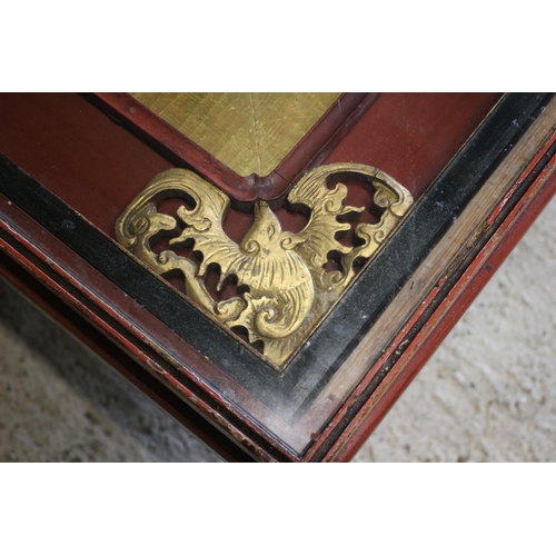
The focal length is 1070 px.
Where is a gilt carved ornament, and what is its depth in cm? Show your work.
Location: (265, 249)
Opposite edges: (125, 247), (378, 247)
Span in pixels = 378 - 125 = 253 px
Actual span ≈ 12.5 cm
Distance = focal length × actual span / span in pixels = 1070 × 12.5 / 253 = 52.9 cm
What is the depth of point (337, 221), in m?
0.532
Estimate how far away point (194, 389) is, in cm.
48.9
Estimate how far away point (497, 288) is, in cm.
64.8
